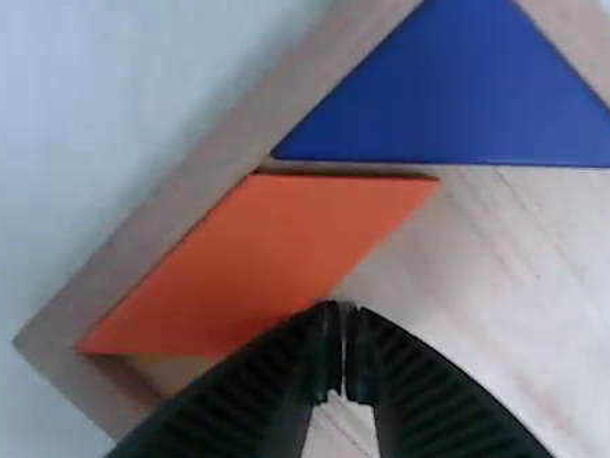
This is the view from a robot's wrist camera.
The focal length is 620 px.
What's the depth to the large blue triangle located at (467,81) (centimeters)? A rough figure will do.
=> around 12 centimeters
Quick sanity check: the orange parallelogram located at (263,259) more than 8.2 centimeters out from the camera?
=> yes
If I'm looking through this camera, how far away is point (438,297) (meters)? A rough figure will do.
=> around 0.13 meters
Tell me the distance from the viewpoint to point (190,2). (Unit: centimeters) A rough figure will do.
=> around 12 centimeters
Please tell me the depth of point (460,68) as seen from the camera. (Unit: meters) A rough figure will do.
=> around 0.12 meters
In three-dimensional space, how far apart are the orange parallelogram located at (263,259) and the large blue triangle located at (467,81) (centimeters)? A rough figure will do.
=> around 5 centimeters
